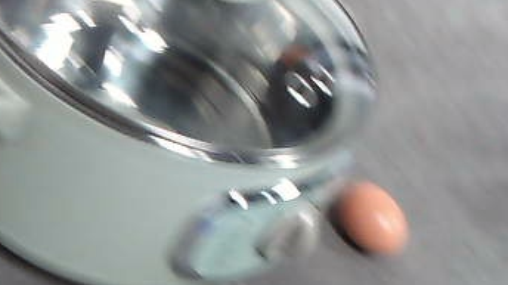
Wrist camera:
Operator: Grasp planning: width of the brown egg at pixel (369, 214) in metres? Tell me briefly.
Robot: Somewhere near 0.044 m.
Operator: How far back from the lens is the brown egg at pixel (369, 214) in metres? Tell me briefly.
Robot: 0.494 m from the camera.
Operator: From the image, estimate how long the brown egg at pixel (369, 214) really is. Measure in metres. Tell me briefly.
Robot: Maybe 0.062 m.
